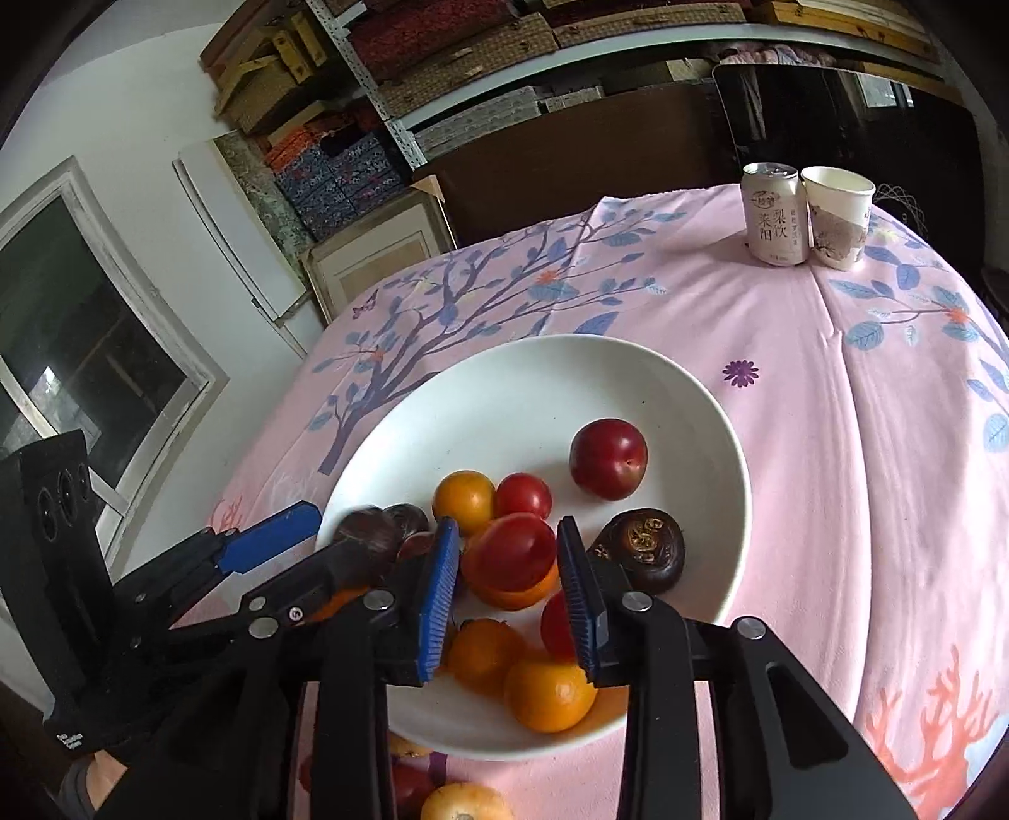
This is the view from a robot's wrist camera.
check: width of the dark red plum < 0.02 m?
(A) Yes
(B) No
B
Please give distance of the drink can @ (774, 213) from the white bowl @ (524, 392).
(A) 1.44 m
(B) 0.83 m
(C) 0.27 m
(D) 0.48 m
C
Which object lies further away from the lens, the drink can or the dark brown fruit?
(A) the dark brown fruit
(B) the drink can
B
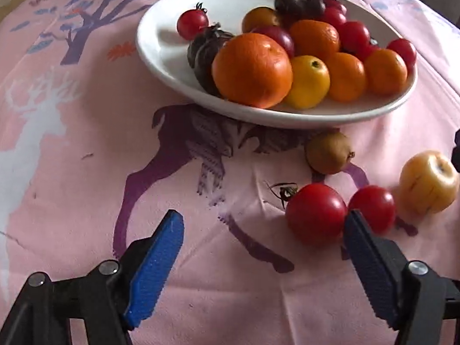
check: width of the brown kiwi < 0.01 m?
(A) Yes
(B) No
B
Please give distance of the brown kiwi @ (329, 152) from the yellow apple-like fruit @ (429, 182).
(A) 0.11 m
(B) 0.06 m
B
